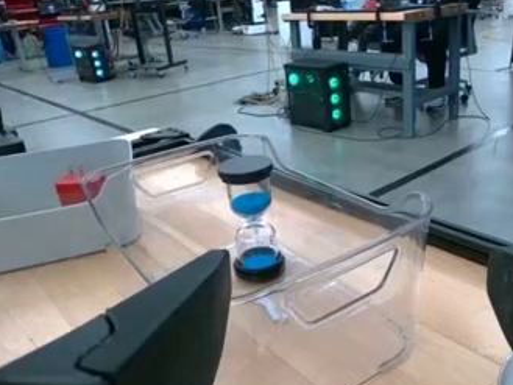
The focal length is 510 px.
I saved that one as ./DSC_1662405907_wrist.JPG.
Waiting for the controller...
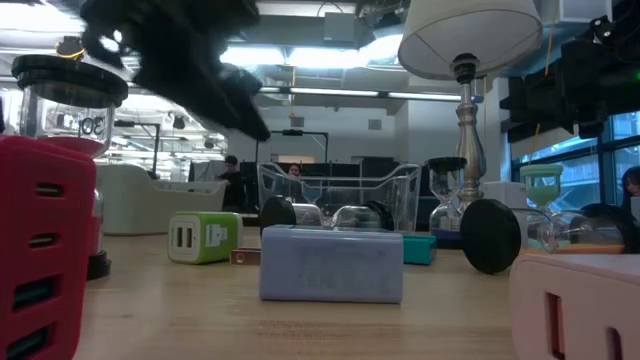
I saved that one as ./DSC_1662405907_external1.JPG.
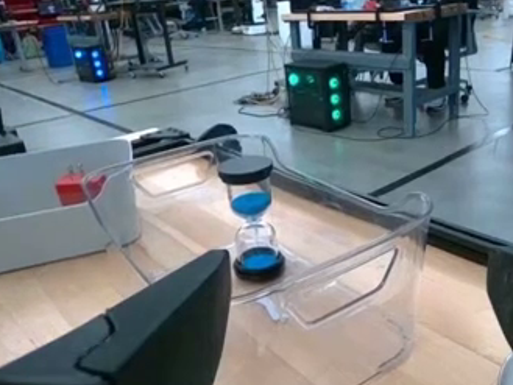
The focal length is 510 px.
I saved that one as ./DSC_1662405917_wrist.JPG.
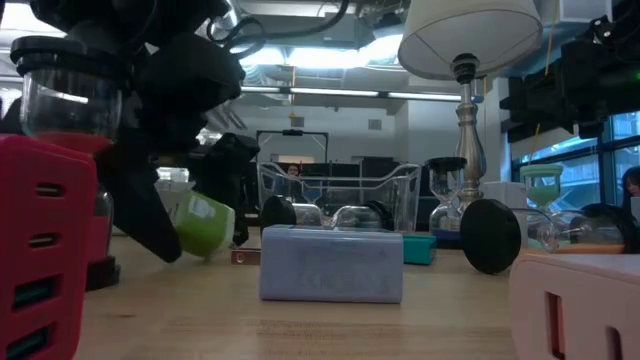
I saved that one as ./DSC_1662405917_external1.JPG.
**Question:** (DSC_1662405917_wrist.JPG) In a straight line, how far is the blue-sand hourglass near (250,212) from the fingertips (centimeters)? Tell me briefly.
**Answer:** Straight-line range from the fingertips to the blue-sand hourglass near (250,212): 32.2 cm.

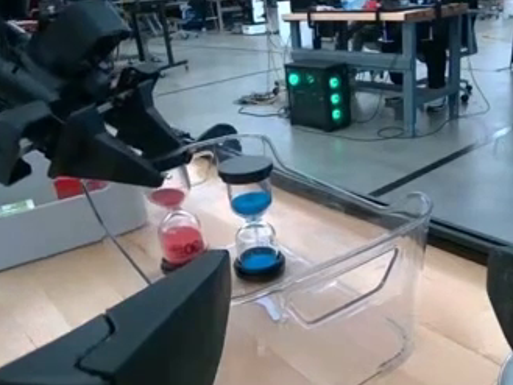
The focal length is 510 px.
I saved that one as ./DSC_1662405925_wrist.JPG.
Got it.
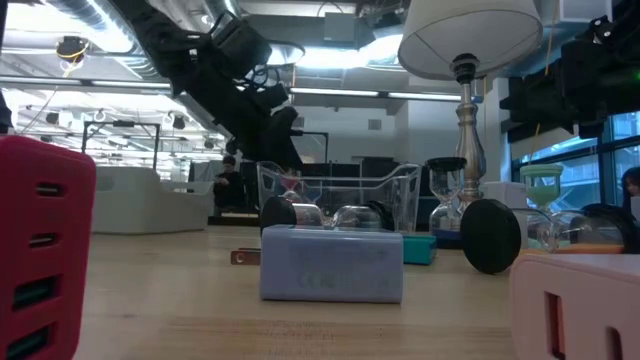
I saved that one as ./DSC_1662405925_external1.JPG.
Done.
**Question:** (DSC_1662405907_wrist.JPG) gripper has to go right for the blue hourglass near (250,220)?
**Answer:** No

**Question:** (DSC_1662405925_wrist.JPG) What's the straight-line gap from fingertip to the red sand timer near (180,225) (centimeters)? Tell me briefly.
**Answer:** The distance from the fingertips to the red sand timer near (180,225) is 35.0 cm.

